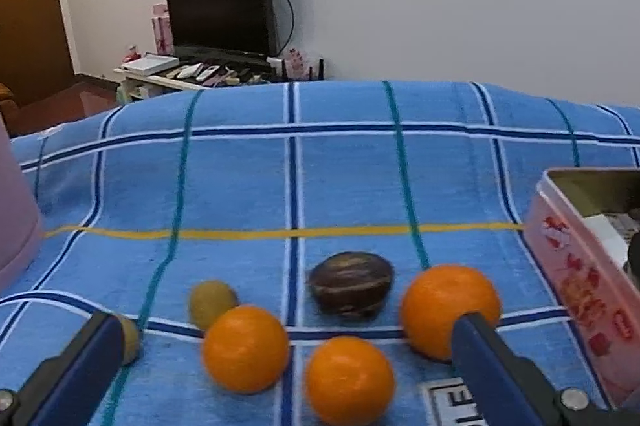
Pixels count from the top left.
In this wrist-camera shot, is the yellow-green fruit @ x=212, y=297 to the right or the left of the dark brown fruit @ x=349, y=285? Left.
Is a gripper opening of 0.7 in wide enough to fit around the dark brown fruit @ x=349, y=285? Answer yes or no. No.
